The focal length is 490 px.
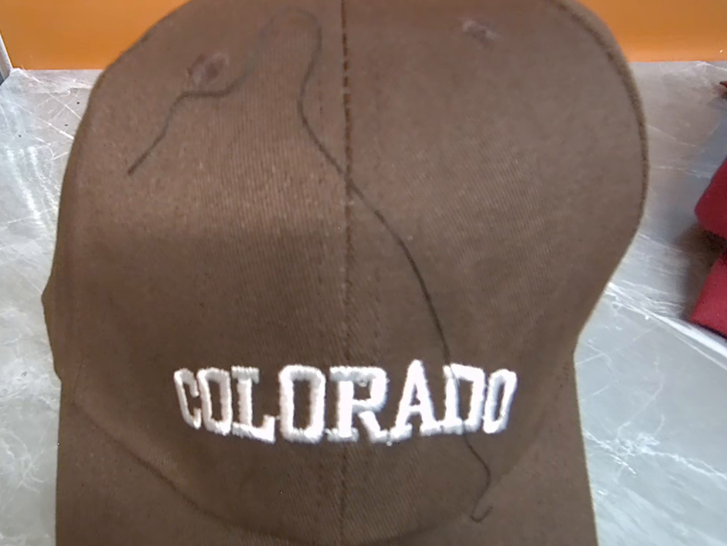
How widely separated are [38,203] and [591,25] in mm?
271

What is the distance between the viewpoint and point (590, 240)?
120mm

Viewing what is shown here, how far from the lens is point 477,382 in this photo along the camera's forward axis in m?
0.11

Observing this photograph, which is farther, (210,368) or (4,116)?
(4,116)

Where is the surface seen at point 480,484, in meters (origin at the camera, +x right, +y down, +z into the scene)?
(0.026, 0.047, 0.122)

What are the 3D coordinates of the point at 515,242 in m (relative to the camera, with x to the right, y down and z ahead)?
(0.028, -0.005, 0.105)

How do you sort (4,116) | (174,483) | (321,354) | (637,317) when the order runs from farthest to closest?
(4,116) > (637,317) > (174,483) > (321,354)

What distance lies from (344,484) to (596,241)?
2.87 inches

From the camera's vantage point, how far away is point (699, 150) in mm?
340

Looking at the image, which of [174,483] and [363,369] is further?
[174,483]

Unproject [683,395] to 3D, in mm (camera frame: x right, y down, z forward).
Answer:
(117, 45, 217)

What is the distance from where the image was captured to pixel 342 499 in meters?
0.10

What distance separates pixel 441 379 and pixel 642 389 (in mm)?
147

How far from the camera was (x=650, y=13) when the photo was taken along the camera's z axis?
0.43 metres

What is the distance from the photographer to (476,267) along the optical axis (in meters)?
0.10

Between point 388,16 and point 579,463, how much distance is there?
0.13 metres

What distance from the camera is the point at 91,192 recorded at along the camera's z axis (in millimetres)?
105

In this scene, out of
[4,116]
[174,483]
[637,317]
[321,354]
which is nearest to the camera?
[321,354]

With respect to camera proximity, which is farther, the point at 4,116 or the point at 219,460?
the point at 4,116

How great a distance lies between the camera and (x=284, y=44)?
3.96 inches

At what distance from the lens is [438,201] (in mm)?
95

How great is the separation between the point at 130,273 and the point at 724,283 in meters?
0.24

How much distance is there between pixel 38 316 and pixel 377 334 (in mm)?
189
